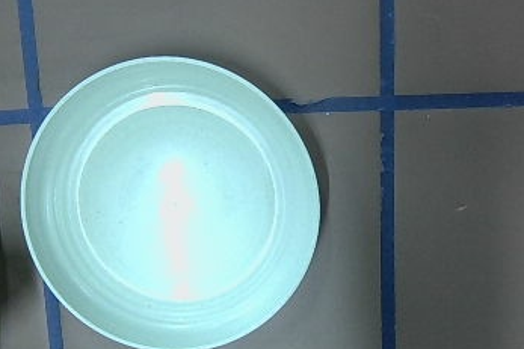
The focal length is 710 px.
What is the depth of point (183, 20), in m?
0.468
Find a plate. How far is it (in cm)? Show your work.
Position in the image: (169, 189)
Edge pixels: (63, 98), (275, 310)
Size in pixels = √((275 − 63)² + (310 − 98)²) = 300 px
Physical size ≈ 19.7 cm
Distance from the camera = focal length × physical size ÷ size in pixels = 710 × 19.7 ÷ 300 = 46.6 cm
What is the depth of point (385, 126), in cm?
47.7
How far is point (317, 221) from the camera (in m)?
0.468
